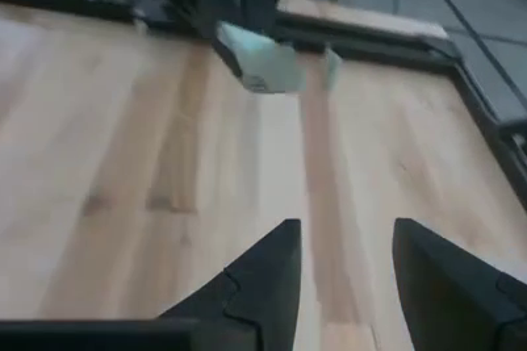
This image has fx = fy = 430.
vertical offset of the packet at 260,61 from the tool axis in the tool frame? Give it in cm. Up 3.7 centimeters
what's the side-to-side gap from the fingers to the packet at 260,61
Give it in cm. Left 2.6 centimeters
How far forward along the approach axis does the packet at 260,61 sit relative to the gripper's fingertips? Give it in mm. 49 millimeters
